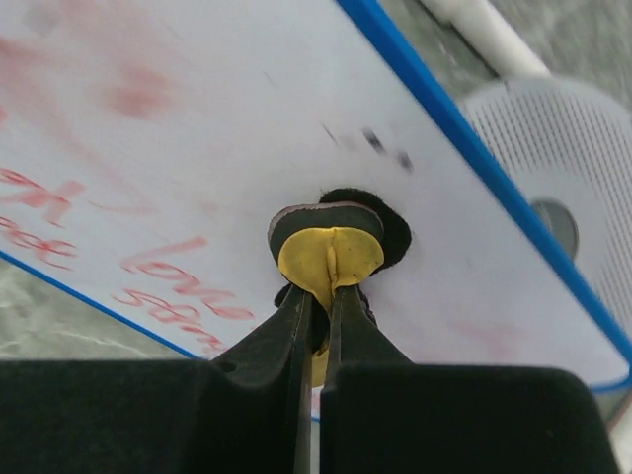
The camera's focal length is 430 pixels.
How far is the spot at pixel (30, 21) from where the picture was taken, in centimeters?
11.1
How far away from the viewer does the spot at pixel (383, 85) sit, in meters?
0.102
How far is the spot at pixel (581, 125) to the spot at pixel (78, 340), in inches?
13.2
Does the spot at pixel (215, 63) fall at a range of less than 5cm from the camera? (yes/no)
No.
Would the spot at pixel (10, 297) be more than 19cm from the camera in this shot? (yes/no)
Yes.
